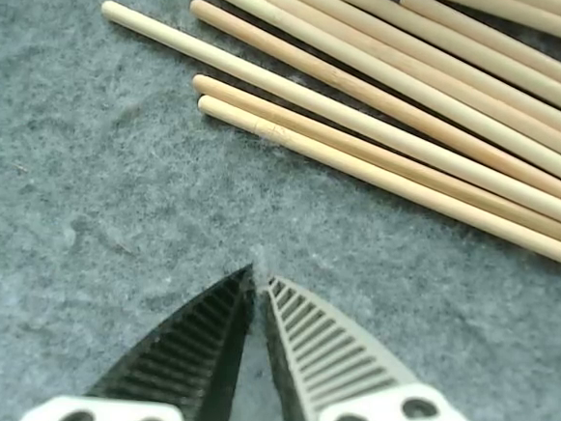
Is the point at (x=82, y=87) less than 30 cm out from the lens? Yes
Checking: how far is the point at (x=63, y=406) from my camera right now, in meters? I'd say 0.074 m.
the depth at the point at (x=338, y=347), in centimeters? Roughly 9.2 cm from the viewpoint.
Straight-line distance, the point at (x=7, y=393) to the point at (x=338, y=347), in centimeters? Close to 11.5 cm.
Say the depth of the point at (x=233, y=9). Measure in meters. Roughly 0.145 m from the viewpoint.
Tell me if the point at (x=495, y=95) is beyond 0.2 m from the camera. No
